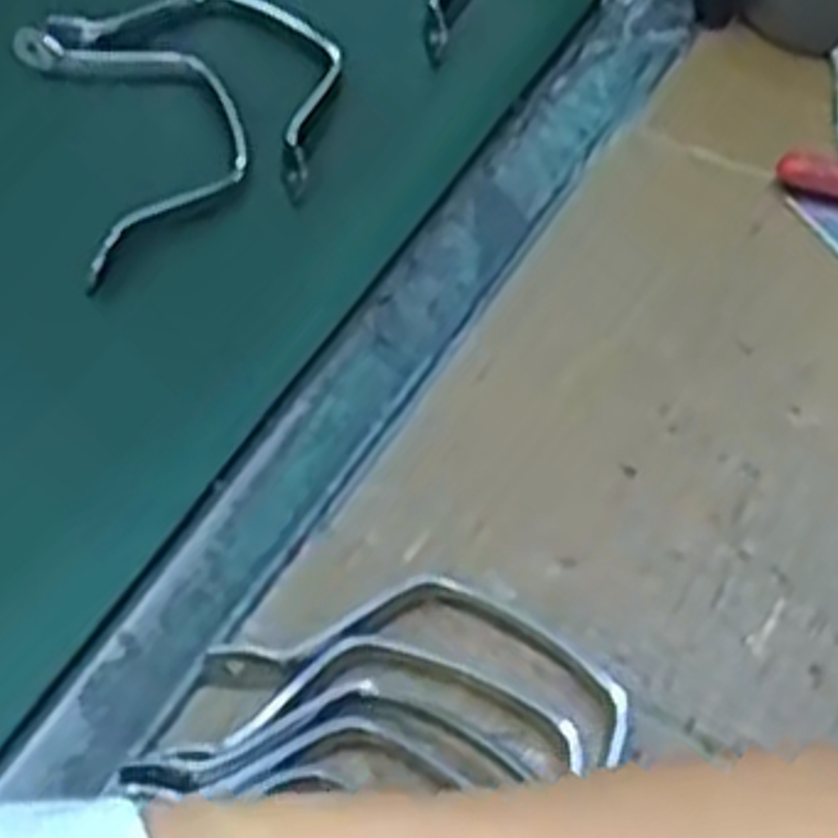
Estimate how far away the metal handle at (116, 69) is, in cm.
66.7
